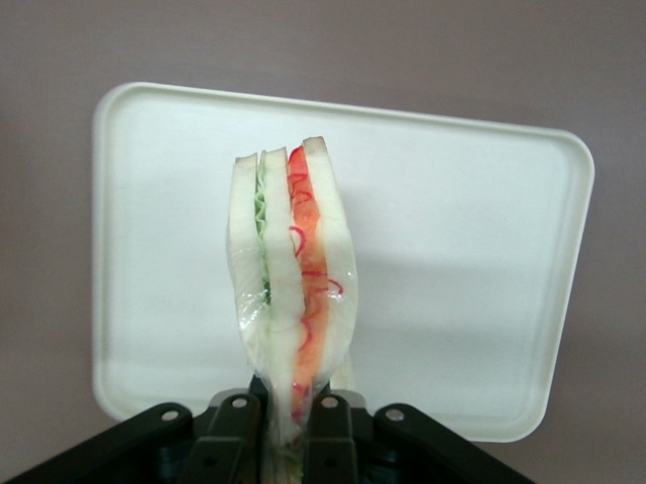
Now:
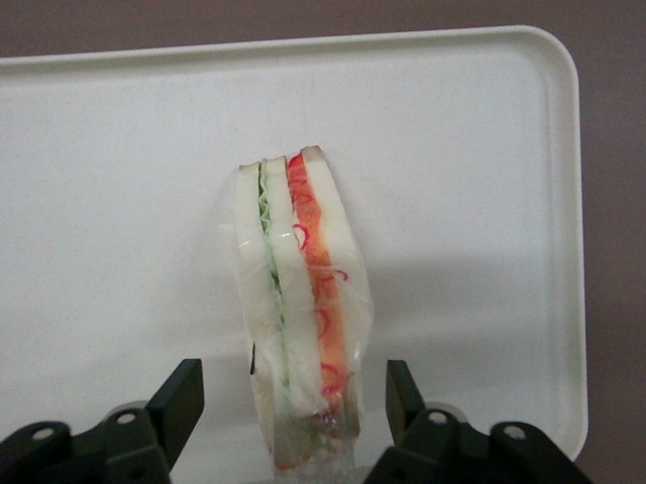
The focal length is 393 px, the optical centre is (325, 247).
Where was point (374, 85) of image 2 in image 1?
[454, 152]
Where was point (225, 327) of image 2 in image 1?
hidden
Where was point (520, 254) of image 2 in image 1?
[526, 286]
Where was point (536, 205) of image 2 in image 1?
[545, 255]
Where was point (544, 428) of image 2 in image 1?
[515, 407]
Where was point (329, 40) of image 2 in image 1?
[430, 116]
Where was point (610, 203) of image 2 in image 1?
[596, 263]
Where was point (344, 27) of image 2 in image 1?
[442, 108]
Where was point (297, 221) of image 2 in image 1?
moved
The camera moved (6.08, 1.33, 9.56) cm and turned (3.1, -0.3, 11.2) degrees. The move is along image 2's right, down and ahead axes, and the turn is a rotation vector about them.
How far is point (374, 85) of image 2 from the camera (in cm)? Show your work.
In image 1: (454, 152)
Lens distortion: small
Corrected for the turn = (454, 152) rotated by (-3.1, 0.3, -11.2) degrees = (436, 151)
Disparity in y = 151 - 85 = 66 px
Pixels from centre = 151 - 247 = -96 px
Depth = (focal length · move down - pixels from centre · move ahead) / disparity = (393 · 1.33 - (-96) · 9.56) / 66 = (522.69 - (-917.76)) / 66 = 1440.45 / 66 = 21.8 cm
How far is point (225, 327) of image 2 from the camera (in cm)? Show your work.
In image 1: hidden, so can't triangulate
Depth ≈ 22.1 cm
